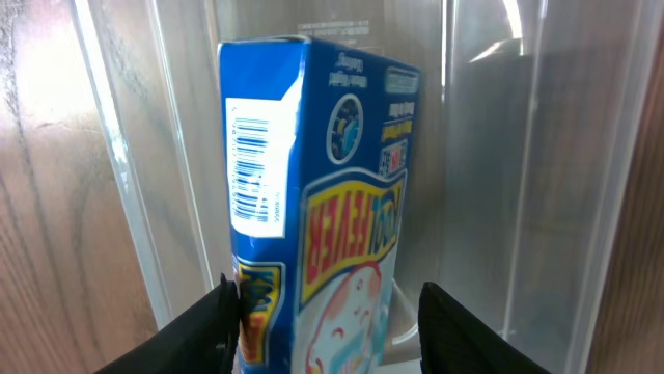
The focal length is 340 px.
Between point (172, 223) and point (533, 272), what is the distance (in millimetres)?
230

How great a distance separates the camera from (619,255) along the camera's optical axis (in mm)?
227

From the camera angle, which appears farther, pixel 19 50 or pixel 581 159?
pixel 581 159

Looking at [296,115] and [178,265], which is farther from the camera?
[178,265]

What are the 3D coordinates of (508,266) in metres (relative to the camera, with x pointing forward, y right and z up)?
(0.220, 0.118, -0.053)

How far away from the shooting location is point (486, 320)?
0.232 m

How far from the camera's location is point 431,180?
19.5 cm

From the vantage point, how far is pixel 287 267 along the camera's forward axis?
80 millimetres

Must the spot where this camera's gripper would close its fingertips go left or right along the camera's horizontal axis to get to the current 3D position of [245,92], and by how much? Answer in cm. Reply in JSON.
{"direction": "left", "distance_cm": 1.8}

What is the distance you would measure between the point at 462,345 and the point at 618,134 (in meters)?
0.208

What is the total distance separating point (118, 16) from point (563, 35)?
8.82 inches

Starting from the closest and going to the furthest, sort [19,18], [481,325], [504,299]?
[481,325]
[19,18]
[504,299]

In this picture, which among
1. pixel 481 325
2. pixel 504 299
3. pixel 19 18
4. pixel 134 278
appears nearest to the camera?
pixel 481 325

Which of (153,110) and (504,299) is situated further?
(504,299)

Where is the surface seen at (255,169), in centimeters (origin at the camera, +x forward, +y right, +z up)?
(7.5, -1.6, 0.4)

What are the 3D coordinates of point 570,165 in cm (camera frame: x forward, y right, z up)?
(20.2, 14.6, 1.2)

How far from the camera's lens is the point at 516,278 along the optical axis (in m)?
0.224

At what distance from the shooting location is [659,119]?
199 millimetres

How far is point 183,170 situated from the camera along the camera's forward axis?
179mm

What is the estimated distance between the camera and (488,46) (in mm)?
176

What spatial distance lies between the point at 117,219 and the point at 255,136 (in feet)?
0.495

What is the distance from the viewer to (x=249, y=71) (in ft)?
0.233

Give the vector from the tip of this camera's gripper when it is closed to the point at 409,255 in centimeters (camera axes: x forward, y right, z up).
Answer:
(11.4, 5.0, -0.8)

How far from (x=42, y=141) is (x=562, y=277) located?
0.321 m

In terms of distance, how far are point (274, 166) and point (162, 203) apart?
0.135 m

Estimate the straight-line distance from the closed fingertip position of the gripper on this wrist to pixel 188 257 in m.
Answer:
0.128

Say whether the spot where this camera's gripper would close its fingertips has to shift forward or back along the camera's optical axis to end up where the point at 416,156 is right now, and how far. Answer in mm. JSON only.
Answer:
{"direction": "forward", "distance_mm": 95}
